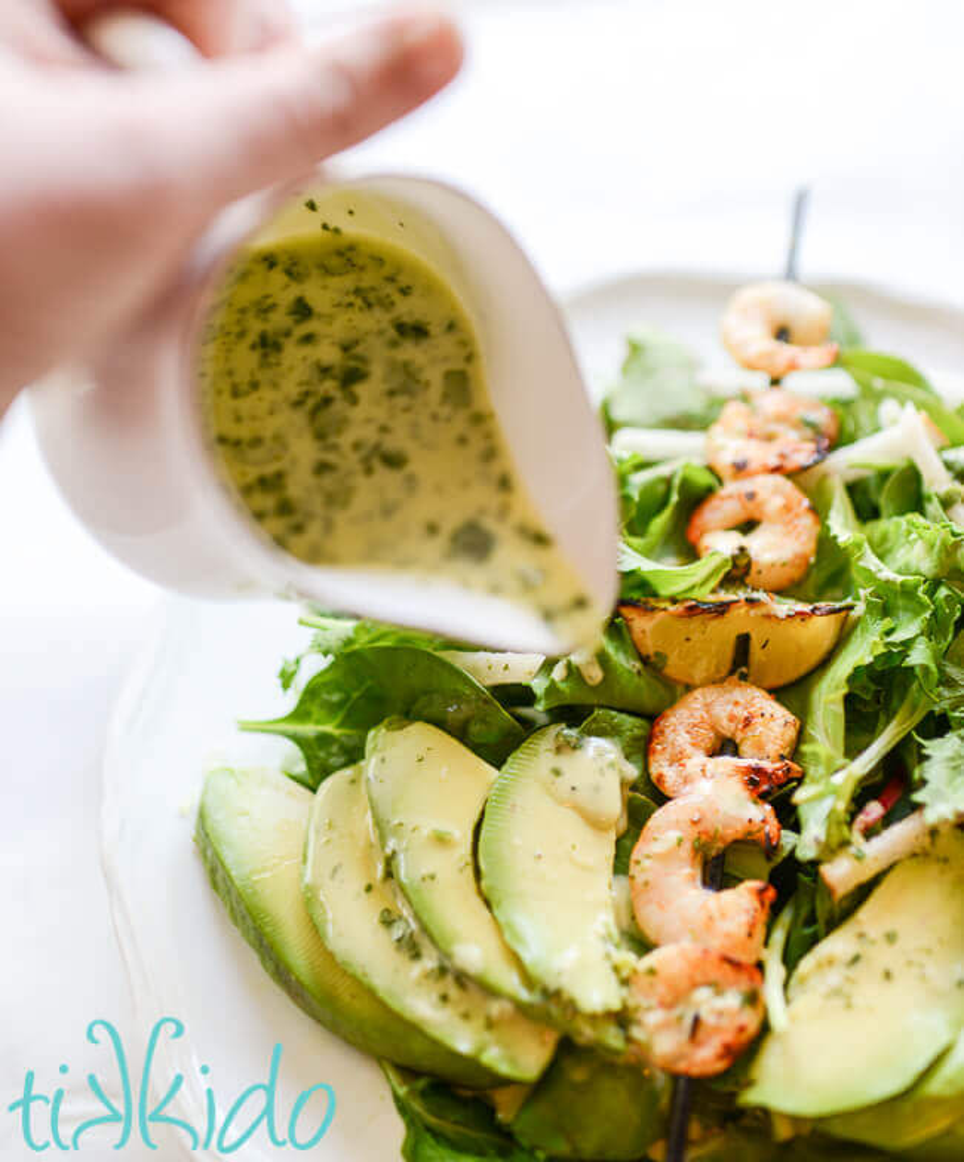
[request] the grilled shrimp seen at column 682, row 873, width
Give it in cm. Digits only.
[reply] 3.5
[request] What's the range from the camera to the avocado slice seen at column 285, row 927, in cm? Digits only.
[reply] 45.1
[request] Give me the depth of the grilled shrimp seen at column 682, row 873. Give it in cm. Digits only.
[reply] 43.7
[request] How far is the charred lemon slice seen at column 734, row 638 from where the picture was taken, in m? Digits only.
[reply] 0.482
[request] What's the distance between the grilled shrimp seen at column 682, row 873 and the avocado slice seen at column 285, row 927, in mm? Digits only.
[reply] 98
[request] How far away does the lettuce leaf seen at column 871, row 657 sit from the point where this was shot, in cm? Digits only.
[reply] 46.2
